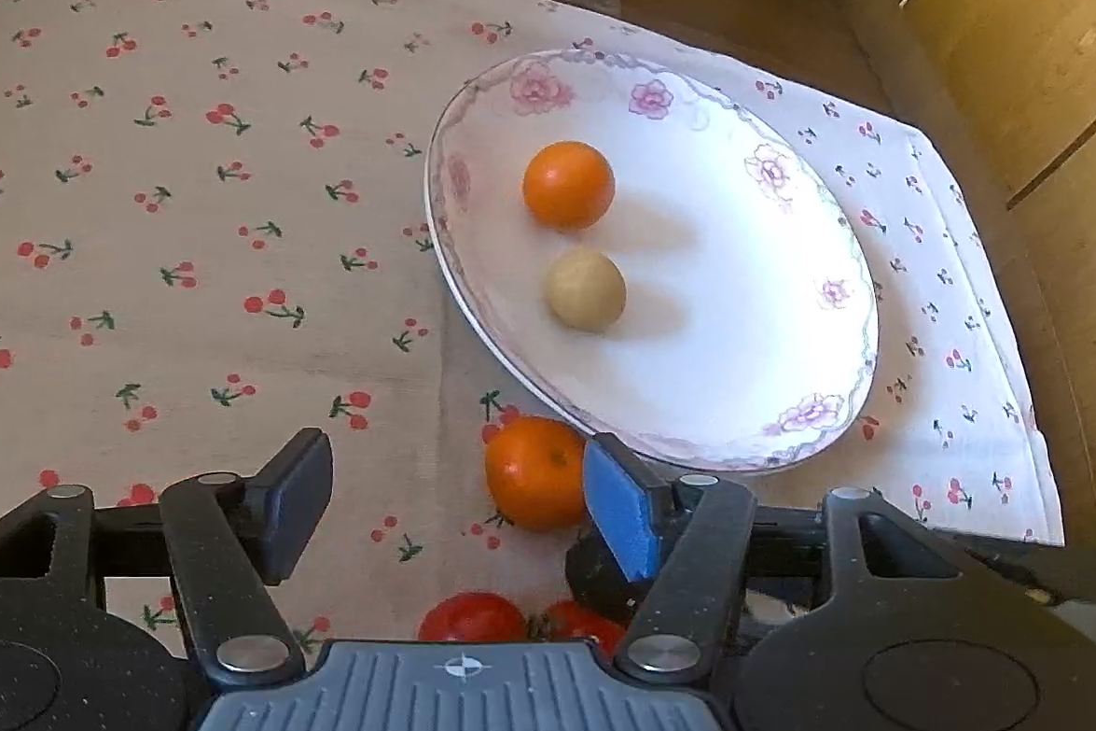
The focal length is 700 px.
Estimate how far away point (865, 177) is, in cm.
34.7
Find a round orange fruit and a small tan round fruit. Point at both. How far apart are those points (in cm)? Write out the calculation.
Round orange fruit: pixel (565, 183), depth ≈ 24.1 cm
Small tan round fruit: pixel (586, 284), depth ≈ 22.5 cm
Difference across the image ≈ 3.5 cm
Depth difference = 24.1 − 22.5 = 1.6 cm
Straight-line distance = √(difference across the image² + depth difference²) = √(3.5² + 1.6²) = 3.8 cm
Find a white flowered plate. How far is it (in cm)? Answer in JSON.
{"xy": [742, 352], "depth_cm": 24.9}
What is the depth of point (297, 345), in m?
0.211
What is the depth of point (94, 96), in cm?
24.1
